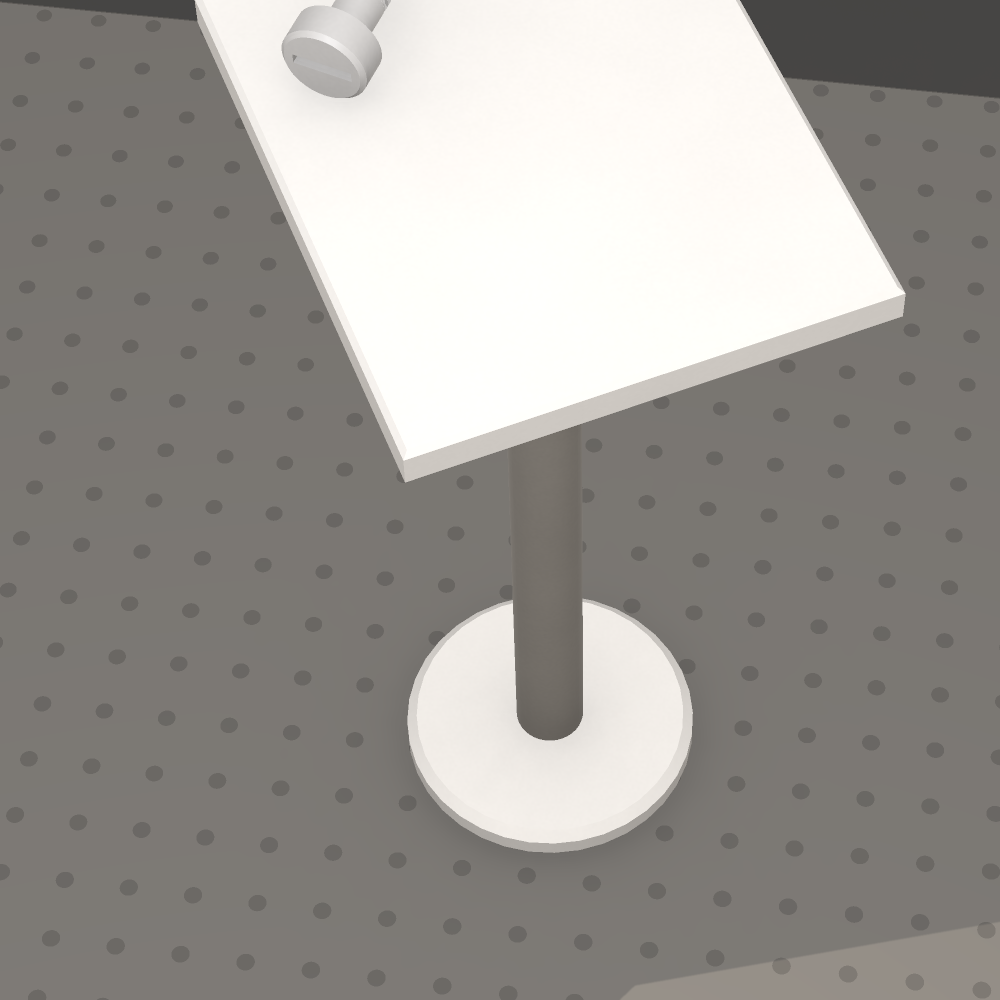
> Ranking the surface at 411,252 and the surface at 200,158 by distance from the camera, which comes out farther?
the surface at 200,158
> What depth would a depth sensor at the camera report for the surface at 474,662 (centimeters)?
73.2 cm
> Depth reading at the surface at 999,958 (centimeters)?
70.2 cm
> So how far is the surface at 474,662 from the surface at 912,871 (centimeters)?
9.9 cm
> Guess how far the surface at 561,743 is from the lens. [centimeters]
72.2 cm
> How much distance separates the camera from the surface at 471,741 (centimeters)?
72.2 cm
